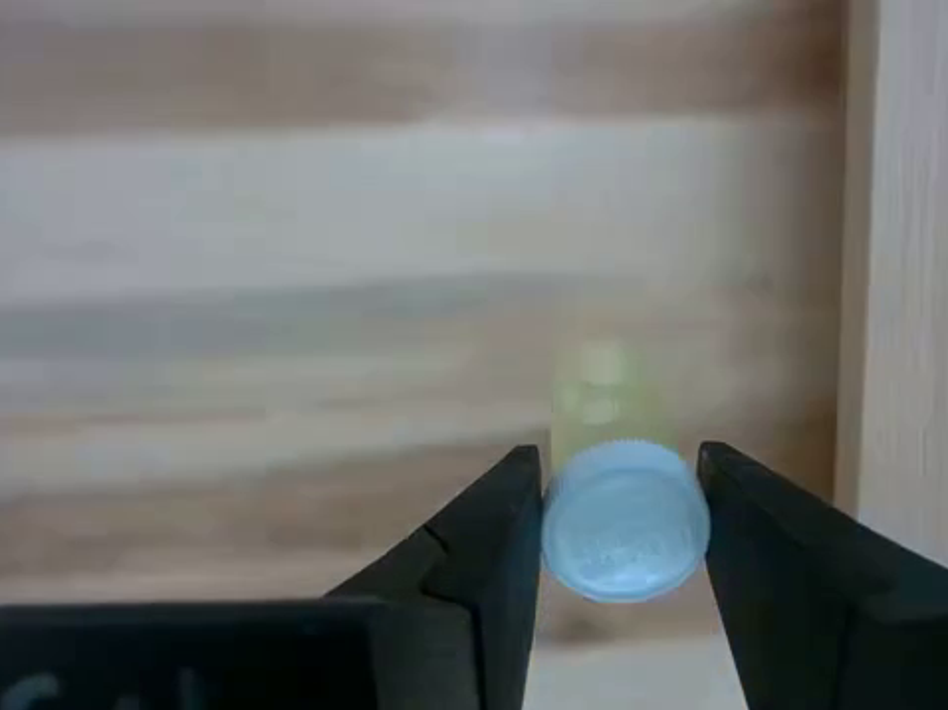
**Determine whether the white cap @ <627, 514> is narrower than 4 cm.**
Yes

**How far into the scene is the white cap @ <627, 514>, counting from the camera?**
Looks like 9.4 cm.

